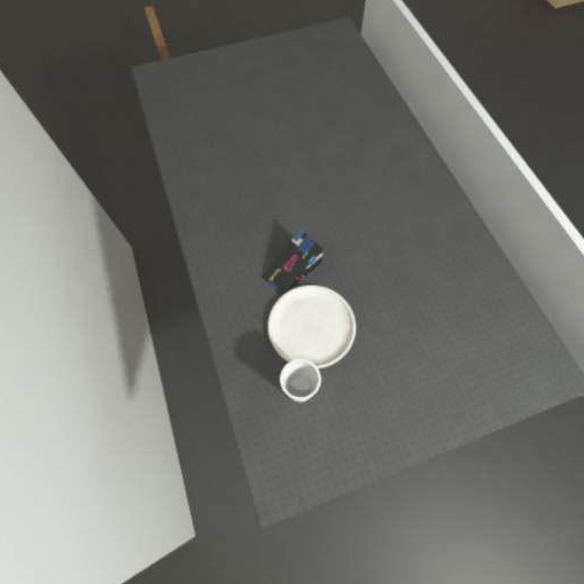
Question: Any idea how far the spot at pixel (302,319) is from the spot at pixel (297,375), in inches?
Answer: 4.6

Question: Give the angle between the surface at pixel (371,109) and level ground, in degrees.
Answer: 0

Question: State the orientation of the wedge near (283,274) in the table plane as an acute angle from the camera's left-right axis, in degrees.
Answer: 43

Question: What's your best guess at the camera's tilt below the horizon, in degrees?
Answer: 66

